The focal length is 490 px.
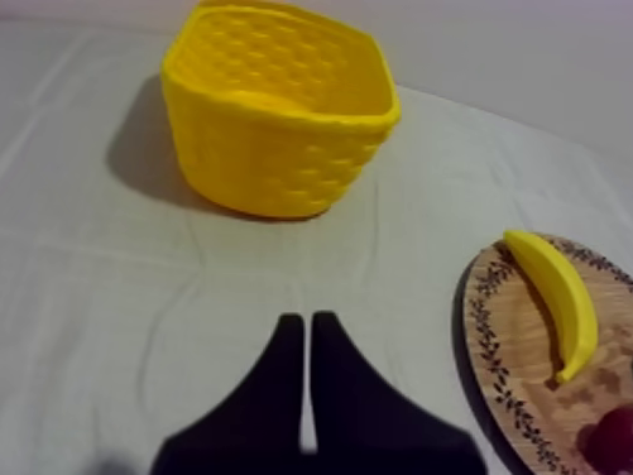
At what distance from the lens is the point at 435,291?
411 millimetres

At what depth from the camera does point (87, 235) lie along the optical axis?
35.3cm

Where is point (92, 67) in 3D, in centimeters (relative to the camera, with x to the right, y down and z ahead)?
(-27.1, -20.8, 52.5)

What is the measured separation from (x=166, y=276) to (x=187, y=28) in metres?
0.231

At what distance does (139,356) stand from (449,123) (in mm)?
524

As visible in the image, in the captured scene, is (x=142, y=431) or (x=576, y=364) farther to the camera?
(x=576, y=364)

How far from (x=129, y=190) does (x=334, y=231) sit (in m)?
0.184

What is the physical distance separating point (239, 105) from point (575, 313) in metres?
0.329

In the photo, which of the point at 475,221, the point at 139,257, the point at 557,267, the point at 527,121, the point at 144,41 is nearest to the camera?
the point at 139,257

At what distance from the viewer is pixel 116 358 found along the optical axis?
0.940ft

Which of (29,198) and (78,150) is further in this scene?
(78,150)

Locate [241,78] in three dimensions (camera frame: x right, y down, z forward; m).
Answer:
(-0.083, -0.179, 0.526)

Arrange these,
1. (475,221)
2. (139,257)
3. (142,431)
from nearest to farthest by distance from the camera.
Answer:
(142,431), (139,257), (475,221)

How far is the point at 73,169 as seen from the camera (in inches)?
15.73

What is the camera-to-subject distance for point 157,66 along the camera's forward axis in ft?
1.830

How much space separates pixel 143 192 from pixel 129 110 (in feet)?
0.441

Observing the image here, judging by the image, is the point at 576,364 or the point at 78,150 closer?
the point at 576,364

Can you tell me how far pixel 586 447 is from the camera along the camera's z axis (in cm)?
32.1

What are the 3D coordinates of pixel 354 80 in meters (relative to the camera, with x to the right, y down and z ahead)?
(0.040, -0.164, 0.492)

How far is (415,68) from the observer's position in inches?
26.54

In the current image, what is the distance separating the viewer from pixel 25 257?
0.320m

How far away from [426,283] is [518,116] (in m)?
0.454

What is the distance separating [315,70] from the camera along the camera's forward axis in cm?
52.6
